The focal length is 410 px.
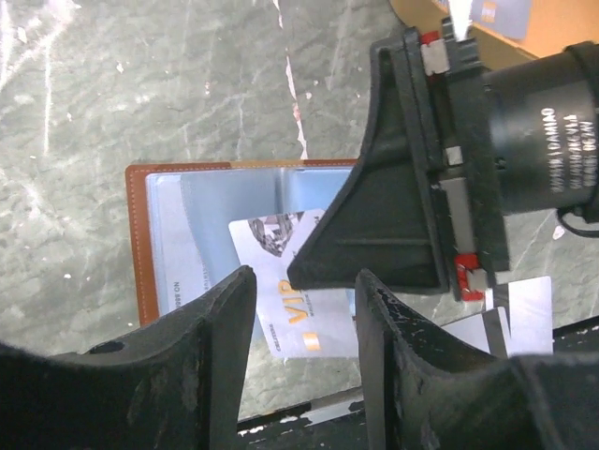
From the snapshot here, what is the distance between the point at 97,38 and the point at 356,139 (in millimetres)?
155

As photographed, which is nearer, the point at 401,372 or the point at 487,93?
the point at 401,372

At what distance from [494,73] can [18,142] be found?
0.238 m

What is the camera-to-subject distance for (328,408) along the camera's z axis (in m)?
0.273

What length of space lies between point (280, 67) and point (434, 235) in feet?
0.475

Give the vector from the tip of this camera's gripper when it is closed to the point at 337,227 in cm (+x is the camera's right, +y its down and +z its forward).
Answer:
(1.5, -1.7, 3.3)

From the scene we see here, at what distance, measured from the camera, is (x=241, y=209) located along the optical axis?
0.782ft

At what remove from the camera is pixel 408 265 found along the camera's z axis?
174mm

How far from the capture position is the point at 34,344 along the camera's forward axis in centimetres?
24.1

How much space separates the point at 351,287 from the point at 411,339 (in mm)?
111

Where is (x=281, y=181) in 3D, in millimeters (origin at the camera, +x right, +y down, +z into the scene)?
(-11, -26, 243)

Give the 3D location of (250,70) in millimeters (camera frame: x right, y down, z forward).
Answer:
(-28, -90, 238)

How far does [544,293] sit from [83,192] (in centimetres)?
31.3

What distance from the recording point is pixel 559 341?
0.293 meters

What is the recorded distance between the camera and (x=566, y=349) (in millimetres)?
295

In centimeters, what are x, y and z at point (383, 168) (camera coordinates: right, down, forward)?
(3.4, -2.3, 16.2)

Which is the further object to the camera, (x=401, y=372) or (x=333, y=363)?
(x=333, y=363)

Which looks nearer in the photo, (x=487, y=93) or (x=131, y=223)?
(x=487, y=93)

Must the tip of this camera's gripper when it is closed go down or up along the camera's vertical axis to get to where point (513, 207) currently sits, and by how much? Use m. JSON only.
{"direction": "up", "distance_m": 0.025}

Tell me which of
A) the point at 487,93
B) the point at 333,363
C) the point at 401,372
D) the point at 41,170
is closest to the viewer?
the point at 401,372

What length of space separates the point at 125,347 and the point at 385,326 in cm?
5.3

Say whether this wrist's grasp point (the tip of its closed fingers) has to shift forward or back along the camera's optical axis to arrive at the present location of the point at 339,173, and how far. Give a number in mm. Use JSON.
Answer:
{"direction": "forward", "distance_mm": 94}

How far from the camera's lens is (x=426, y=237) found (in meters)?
0.163

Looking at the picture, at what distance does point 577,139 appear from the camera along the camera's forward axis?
0.410 ft

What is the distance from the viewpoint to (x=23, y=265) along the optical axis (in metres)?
0.235

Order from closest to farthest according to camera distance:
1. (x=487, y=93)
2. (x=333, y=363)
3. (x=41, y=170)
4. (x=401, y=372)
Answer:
(x=401, y=372), (x=487, y=93), (x=41, y=170), (x=333, y=363)

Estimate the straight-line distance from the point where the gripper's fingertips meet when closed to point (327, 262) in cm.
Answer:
4.3
